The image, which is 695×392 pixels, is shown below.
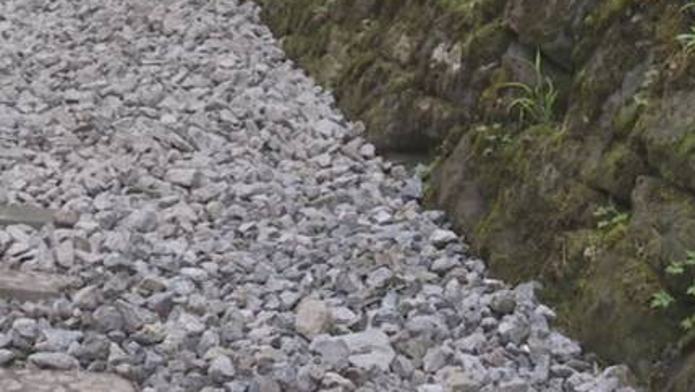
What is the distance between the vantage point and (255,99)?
21.3ft

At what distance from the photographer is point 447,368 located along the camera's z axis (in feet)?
12.7

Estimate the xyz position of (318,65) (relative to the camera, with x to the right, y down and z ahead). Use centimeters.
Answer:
(-16, -70, 690)

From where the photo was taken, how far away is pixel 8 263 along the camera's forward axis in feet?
14.6

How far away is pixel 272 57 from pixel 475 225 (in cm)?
282

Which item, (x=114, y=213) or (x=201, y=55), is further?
(x=201, y=55)

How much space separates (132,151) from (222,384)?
2201 millimetres

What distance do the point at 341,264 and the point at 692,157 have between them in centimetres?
132

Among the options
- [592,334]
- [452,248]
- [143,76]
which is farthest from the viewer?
[143,76]

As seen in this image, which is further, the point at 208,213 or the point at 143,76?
the point at 143,76

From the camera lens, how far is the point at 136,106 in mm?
6387

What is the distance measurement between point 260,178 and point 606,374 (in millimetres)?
2067

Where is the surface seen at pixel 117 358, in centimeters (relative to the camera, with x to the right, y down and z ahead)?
(-68, 48, 382)

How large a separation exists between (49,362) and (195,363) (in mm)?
425

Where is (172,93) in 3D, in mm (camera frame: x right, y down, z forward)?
(-912, -535, 6635)

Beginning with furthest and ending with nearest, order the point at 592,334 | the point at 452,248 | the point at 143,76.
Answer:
the point at 143,76, the point at 452,248, the point at 592,334

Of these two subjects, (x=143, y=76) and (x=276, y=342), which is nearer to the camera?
(x=276, y=342)

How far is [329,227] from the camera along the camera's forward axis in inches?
193

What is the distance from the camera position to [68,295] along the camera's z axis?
13.8 feet

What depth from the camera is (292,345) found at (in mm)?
3940

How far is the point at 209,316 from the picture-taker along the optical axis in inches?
163

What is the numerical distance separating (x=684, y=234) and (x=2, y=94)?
3873mm

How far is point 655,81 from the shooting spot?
4124mm
